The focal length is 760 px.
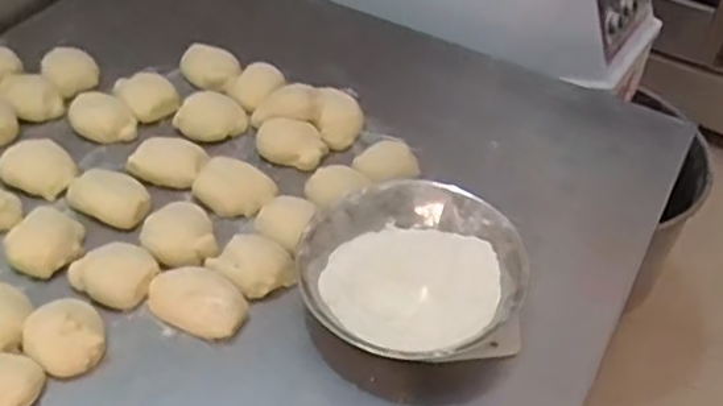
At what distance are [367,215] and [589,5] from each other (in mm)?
504

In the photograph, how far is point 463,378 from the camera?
622mm

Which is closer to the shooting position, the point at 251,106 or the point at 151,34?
the point at 251,106

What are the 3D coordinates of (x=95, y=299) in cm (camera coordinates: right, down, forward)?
(-22.7, 8.3, 65.3)

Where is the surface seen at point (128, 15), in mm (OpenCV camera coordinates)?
(-324, -262, 1065)

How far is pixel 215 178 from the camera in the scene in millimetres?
746

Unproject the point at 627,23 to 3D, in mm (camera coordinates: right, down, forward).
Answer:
(376, -255, 1083)

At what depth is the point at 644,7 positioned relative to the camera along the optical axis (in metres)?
1.125

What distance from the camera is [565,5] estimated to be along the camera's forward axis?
0.991 meters

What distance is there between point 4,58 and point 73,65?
80 mm

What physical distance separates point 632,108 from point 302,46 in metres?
0.413

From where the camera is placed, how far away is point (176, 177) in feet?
2.488

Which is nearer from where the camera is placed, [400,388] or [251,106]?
[400,388]

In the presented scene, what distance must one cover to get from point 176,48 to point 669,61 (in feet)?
4.333

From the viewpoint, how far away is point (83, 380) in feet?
1.987

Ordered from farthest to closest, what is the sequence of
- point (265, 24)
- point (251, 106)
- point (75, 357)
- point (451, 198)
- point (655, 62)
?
point (655, 62), point (265, 24), point (251, 106), point (451, 198), point (75, 357)

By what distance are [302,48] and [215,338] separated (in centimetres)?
47.5

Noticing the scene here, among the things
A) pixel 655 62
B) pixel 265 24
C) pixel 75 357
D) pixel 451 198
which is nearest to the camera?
pixel 75 357

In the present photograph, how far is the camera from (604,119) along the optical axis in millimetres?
892

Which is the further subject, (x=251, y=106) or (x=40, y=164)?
(x=251, y=106)

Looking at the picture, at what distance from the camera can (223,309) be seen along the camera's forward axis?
633 millimetres

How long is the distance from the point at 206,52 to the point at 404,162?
0.294 metres

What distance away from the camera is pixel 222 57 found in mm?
890
